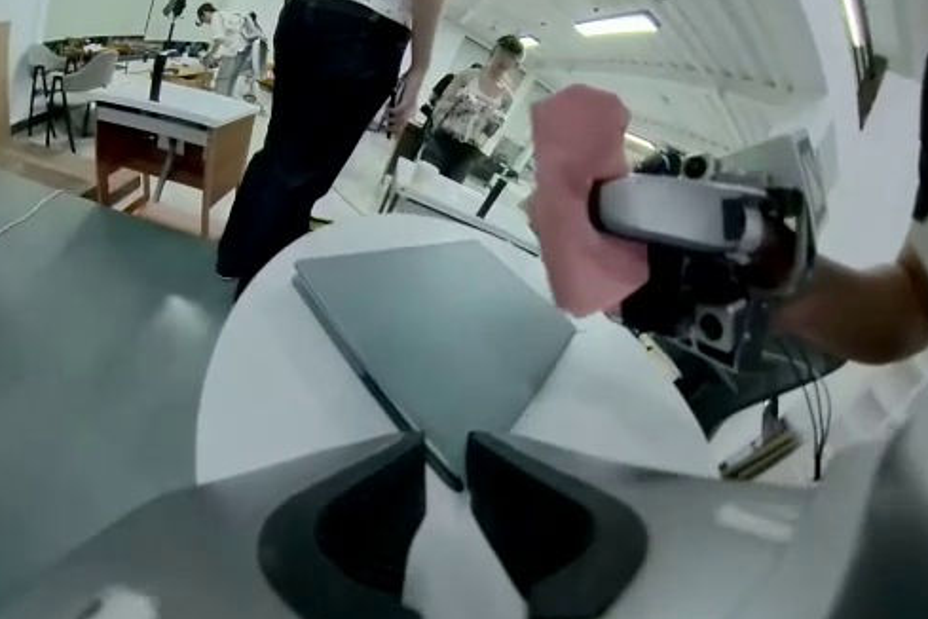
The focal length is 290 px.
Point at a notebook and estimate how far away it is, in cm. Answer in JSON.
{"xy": [435, 321], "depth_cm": 19.2}
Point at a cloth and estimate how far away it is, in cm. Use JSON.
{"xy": [577, 194], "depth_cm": 11.0}
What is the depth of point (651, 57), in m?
2.377
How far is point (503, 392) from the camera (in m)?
0.176
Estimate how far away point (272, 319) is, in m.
0.141
